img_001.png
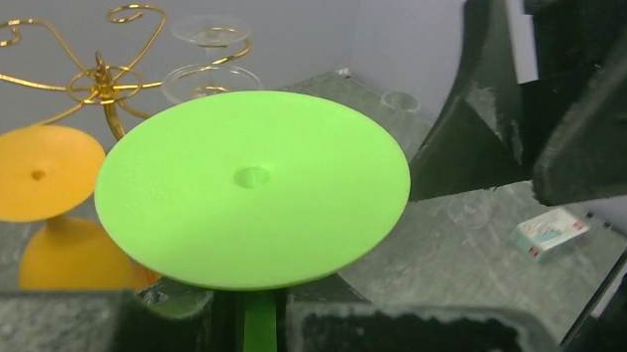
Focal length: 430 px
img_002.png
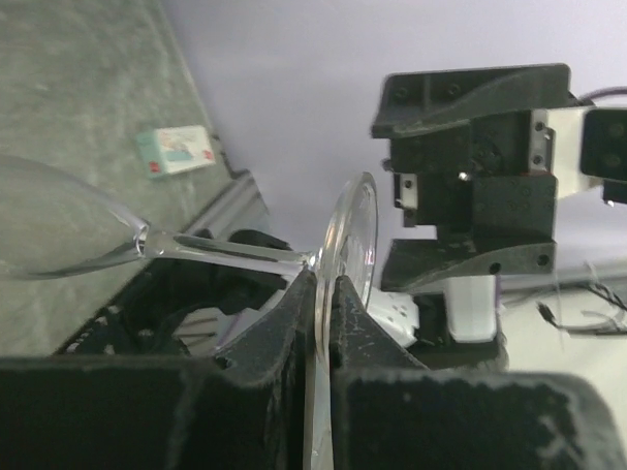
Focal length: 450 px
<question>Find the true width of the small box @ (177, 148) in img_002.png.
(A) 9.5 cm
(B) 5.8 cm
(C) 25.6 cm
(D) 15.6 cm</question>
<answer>B</answer>
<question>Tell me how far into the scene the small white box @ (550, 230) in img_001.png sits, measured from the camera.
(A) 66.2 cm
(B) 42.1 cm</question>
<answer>A</answer>
